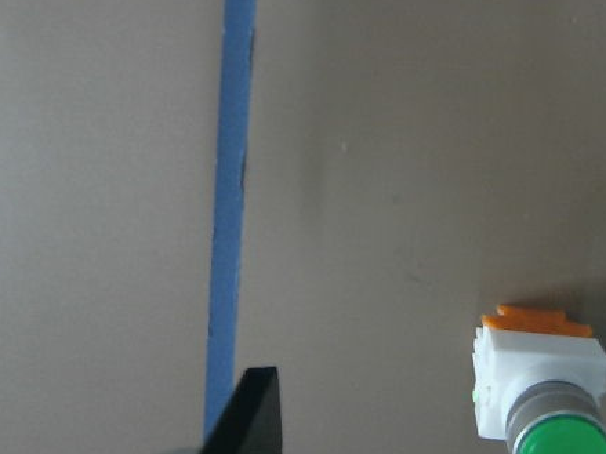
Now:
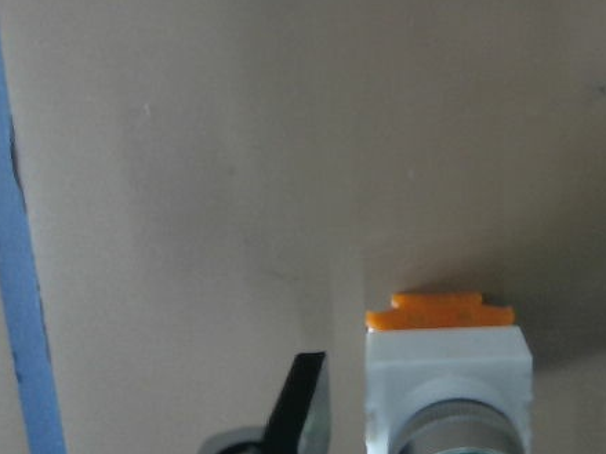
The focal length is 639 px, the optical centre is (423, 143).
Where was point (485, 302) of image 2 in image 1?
[568, 319]
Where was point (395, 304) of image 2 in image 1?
[500, 312]
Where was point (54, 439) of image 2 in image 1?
[228, 382]
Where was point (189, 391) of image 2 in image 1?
[335, 358]
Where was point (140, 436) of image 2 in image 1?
[291, 388]
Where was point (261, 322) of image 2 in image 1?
[397, 312]
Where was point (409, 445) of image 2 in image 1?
[526, 406]
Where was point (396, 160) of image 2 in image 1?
[516, 205]
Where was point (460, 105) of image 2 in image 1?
[569, 171]
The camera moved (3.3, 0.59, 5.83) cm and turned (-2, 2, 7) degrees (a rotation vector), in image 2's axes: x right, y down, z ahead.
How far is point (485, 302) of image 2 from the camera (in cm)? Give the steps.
Match in image 1: (568, 319)
Lens distortion: small
Without the rotation = (568, 319) rotated by (2, -2, -7) degrees = (562, 277)
Shift in x = 562 - 485 = 77 px
Pixels from centre = 562 - 423 = 139 px
Depth = (focal length × move right - pixels from centre × move ahead) / shift = (639 × 3.3 - 139 × 5.83) / 77 = (2108.7 - 810.37) / 77 = 1298.33 / 77 = 16.9 cm
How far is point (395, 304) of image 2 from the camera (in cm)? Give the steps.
Match in image 1: (500, 312)
Lens distortion: small
Without the rotation = (500, 312) rotated by (2, -2, -7) degrees = (495, 279)
Shift in x = 495 - 395 = 100 px
Pixels from centre = 495 - 423 = 72 px
Depth = (focal length × move right - pixels from centre × move ahead) / shift = (639 × 3.3 - 72 × 5.83) / 100 = (2108.7 - 419.76) / 100 = 1688.94 / 100 = 16.9 cm
